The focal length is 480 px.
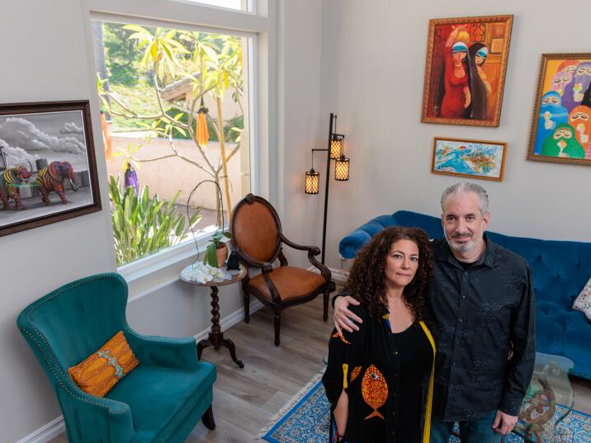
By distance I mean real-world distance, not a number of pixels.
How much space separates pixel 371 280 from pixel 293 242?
2.75m

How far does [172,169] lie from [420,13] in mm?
2555

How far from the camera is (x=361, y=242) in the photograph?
4.07m

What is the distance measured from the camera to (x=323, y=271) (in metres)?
4.19

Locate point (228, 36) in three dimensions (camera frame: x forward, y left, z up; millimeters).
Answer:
(3940, 548, 1505)

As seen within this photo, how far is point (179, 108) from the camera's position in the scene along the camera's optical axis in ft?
12.1

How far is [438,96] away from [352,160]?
104 centimetres

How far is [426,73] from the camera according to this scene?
4.32 meters

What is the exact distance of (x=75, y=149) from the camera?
2.75m

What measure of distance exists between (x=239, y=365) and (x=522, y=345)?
2286 millimetres

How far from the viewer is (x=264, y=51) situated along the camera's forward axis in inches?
164

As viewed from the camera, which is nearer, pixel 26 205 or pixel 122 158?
pixel 26 205

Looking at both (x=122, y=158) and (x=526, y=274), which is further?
(x=122, y=158)

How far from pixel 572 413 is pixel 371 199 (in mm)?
2498

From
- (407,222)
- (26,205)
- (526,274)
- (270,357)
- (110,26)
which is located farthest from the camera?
(407,222)

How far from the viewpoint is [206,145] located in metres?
3.97

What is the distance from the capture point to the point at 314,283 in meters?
4.09

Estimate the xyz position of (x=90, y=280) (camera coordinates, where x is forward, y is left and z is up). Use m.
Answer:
(2.75, 1.17, -0.34)

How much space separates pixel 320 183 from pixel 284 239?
40.5 inches

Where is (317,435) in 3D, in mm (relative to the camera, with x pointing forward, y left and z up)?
(2955, -133, -1310)

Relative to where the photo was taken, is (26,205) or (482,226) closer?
(482,226)

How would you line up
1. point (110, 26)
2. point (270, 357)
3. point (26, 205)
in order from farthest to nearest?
point (270, 357) → point (110, 26) → point (26, 205)

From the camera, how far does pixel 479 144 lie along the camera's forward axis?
13.8 feet
